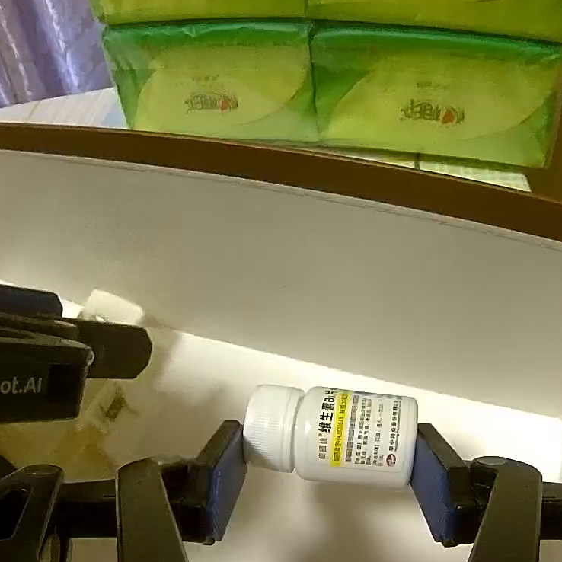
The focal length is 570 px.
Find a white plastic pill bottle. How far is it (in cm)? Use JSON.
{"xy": [321, 433], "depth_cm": 12.3}
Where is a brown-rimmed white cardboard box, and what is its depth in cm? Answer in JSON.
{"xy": [538, 327], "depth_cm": 17.4}
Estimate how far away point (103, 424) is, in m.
0.222
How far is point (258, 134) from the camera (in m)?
0.328
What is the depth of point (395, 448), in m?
0.122
